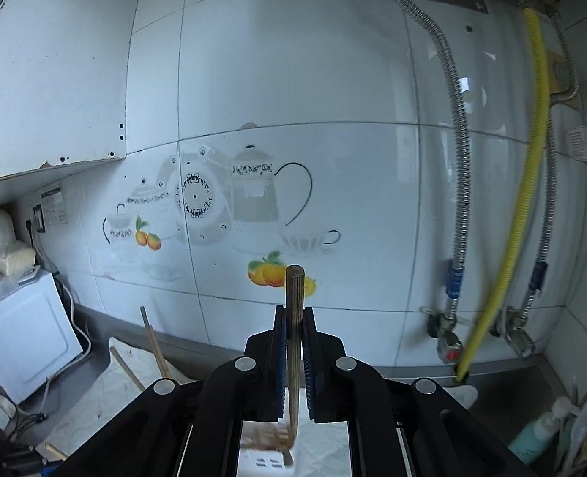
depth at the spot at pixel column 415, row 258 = 31.7 centimeters
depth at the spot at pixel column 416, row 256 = 31.6 centimeters
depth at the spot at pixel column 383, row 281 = 33.6 centimeters
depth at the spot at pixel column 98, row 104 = 29.1 centimeters
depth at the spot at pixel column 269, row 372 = 7.6 centimeters
